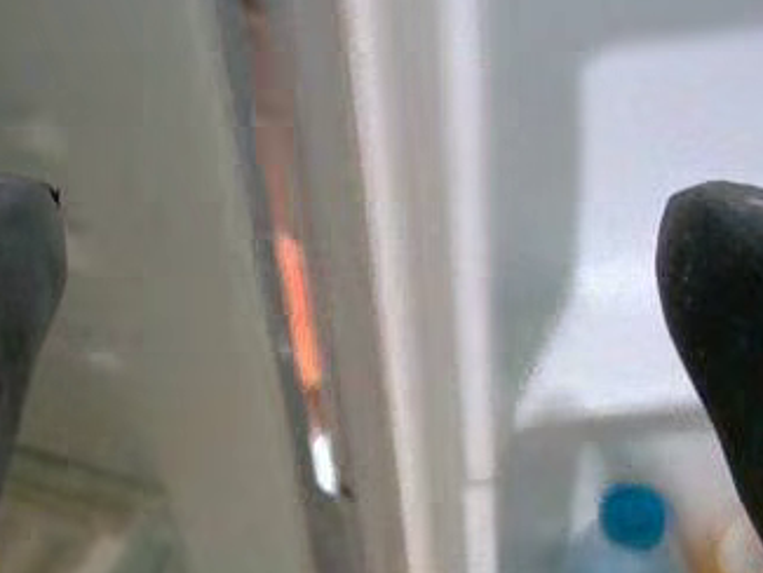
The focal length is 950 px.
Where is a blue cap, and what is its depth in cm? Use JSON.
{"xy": [635, 515], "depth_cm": 42.4}
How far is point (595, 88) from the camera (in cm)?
29.8
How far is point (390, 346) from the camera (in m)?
0.32
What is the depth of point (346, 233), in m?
0.35
